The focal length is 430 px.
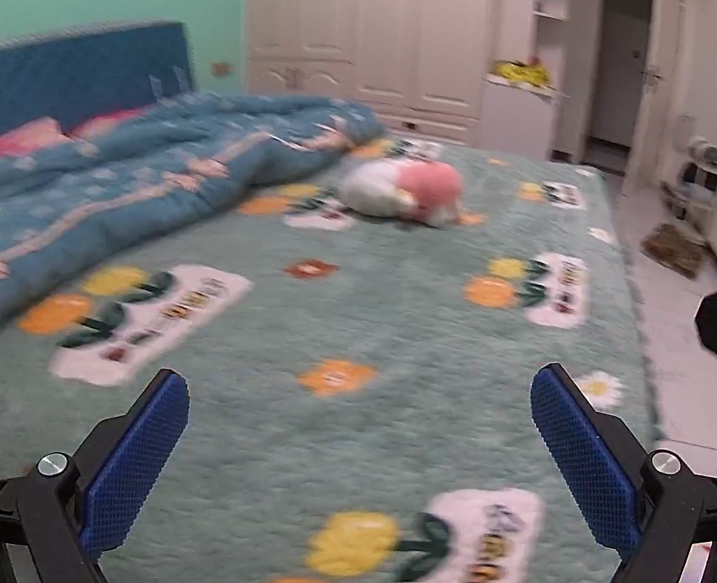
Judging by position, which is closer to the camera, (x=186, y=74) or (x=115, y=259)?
(x=115, y=259)

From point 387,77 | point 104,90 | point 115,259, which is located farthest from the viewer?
point 387,77

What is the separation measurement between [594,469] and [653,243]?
2.471 metres

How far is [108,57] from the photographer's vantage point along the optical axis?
1.613m

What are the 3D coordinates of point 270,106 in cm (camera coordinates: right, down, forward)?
(-35.5, -73.3, 157.3)

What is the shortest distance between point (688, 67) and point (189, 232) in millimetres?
3998

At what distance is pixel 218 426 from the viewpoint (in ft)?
1.452

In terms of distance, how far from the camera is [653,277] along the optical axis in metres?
1.792

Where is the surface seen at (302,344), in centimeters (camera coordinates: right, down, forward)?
(-7.6, 7.3, 58.0)

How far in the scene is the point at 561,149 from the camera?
135.46 inches

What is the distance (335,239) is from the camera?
0.856m

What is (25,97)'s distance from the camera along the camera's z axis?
4.241 feet

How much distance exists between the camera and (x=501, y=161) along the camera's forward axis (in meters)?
1.405

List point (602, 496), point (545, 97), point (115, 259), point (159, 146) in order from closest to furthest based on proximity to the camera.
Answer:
point (602, 496) → point (115, 259) → point (159, 146) → point (545, 97)

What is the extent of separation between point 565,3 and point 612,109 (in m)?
2.504

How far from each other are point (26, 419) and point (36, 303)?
28.5 cm

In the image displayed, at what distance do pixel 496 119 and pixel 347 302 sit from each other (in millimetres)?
1933

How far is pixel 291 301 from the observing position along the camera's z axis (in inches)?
26.24

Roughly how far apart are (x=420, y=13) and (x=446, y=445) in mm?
2337

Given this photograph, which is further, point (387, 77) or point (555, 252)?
point (387, 77)

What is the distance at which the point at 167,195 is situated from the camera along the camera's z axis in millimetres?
850

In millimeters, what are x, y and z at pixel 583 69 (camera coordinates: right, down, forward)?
(1993, -1905, 3008)

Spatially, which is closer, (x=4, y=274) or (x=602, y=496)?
(x=602, y=496)
